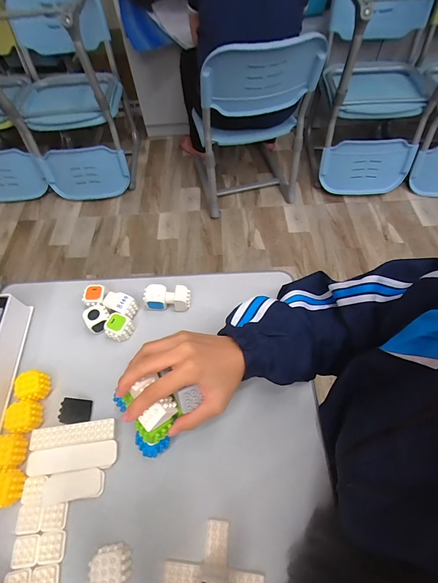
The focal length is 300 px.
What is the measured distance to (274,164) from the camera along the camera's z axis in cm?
169.0

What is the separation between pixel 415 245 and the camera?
128.3cm

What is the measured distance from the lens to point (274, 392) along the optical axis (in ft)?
1.349

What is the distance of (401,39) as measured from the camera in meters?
1.255

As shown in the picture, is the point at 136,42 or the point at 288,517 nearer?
the point at 288,517

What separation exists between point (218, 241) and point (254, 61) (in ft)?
2.170

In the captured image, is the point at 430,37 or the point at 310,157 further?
the point at 310,157

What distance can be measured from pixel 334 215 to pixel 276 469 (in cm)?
128.3

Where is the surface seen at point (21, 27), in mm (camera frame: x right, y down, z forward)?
(-874, -1169, 1337)

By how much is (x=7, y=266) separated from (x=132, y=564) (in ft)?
4.403

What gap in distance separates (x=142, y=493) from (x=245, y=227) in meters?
1.180

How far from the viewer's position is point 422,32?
1.176m

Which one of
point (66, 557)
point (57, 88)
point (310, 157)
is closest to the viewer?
point (66, 557)

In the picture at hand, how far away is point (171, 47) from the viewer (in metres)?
1.262

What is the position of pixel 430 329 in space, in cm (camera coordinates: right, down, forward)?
(18.4, 3.3, 26.4)

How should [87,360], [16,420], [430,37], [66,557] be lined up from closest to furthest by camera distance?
[66,557], [16,420], [87,360], [430,37]

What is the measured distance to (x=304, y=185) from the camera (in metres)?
1.508

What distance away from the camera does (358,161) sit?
4.311 ft

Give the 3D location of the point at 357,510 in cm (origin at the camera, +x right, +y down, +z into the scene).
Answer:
(10.8, 17.2, 23.6)

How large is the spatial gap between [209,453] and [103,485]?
0.130m

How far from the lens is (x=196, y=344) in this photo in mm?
328

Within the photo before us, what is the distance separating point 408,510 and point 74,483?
1.140ft

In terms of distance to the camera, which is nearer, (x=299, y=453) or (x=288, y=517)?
(x=288, y=517)
